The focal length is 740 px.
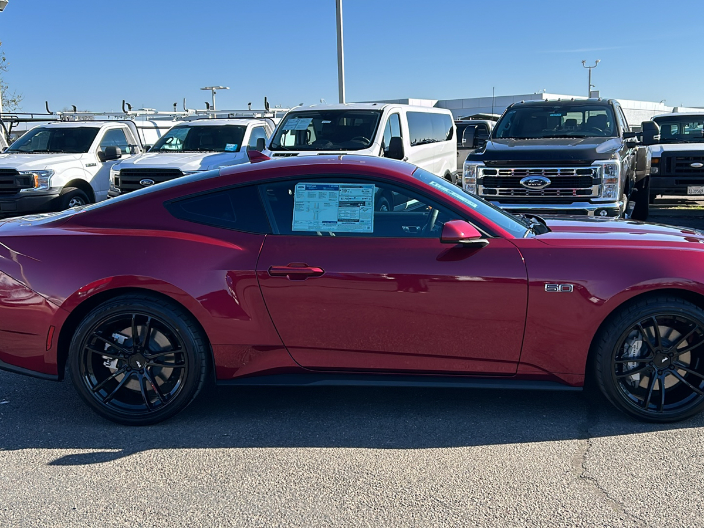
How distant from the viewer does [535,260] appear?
396cm

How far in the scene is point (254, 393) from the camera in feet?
15.8

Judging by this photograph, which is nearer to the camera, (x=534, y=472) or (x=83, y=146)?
(x=534, y=472)

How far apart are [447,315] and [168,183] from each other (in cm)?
186

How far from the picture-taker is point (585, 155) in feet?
30.4

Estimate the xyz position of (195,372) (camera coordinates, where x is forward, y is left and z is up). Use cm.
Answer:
(422, 88, -61)

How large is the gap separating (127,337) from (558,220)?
9.22 feet

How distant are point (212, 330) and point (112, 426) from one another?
0.83 metres

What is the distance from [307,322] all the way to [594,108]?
8.17 meters

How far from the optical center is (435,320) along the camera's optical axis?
4034mm

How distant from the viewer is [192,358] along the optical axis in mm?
4194

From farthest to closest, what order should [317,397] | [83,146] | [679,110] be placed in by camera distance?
1. [679,110]
2. [83,146]
3. [317,397]

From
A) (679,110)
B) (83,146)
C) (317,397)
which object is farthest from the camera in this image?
(679,110)

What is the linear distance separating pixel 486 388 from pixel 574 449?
23.3 inches

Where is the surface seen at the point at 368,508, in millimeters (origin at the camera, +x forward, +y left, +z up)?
(3272, -73, -1087)

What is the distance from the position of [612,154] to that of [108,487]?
780cm

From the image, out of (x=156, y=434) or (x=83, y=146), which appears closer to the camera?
(x=156, y=434)

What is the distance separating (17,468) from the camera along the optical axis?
151 inches

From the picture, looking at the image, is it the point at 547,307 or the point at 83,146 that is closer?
the point at 547,307

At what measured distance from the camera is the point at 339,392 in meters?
4.78

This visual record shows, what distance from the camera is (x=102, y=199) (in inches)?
554

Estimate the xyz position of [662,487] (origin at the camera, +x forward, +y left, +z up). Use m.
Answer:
(3.35, -1.45, -1.04)

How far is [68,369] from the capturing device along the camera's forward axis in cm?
431
